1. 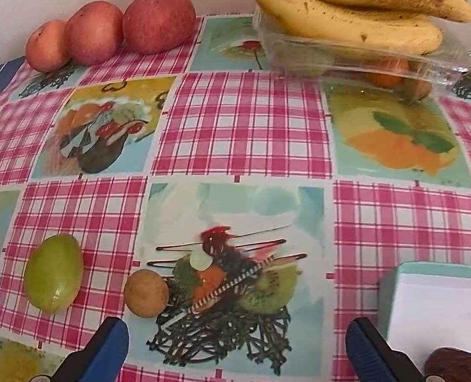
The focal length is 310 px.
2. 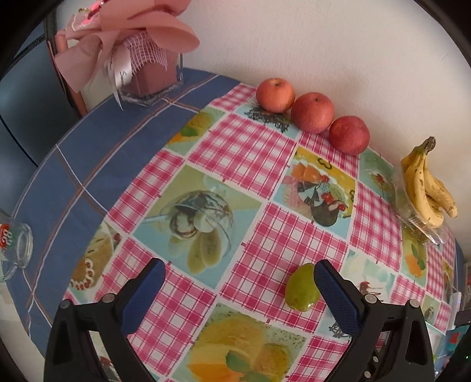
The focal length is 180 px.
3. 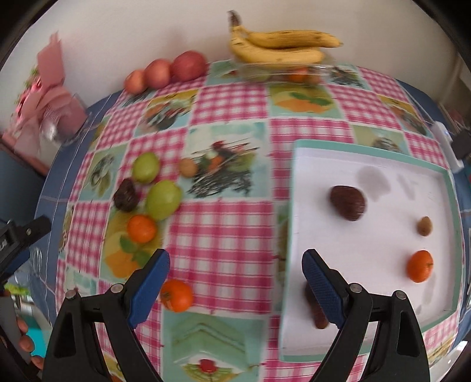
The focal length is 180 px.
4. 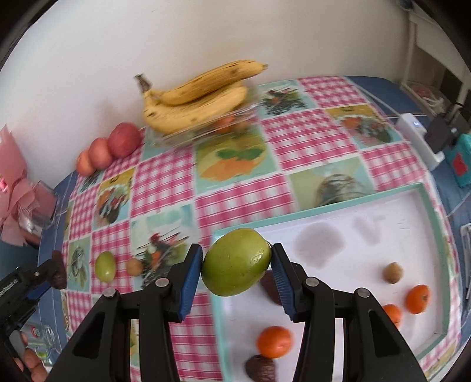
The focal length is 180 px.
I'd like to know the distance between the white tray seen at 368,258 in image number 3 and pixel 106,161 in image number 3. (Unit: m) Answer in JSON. {"result_m": 0.443}
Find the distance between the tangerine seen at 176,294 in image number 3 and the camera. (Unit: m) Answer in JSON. {"result_m": 0.152}
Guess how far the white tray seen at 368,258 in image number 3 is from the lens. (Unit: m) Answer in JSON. {"result_m": 0.152}
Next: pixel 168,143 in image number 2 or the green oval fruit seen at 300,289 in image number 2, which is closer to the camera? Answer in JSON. {"result": "green oval fruit seen at 300,289 in image number 2"}
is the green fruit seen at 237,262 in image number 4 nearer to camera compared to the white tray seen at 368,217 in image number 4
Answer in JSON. {"result": true}
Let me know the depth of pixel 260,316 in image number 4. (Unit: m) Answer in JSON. {"result_m": 0.164}
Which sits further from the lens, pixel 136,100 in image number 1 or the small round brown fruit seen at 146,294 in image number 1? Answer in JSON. {"result": "pixel 136,100 in image number 1"}
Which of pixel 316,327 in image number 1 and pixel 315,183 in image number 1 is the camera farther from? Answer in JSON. {"result": "pixel 315,183 in image number 1"}
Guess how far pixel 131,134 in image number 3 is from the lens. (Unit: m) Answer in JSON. {"result_m": 0.290}
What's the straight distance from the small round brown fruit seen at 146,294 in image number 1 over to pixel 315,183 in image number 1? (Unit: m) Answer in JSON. {"result_m": 0.123}
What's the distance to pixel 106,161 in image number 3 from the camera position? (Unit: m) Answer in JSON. {"result_m": 0.282}
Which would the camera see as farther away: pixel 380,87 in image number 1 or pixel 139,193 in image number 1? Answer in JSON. {"result": "pixel 380,87 in image number 1"}
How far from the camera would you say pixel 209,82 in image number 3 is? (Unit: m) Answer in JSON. {"result_m": 0.316}
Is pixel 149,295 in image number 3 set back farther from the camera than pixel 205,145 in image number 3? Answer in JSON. {"result": false}
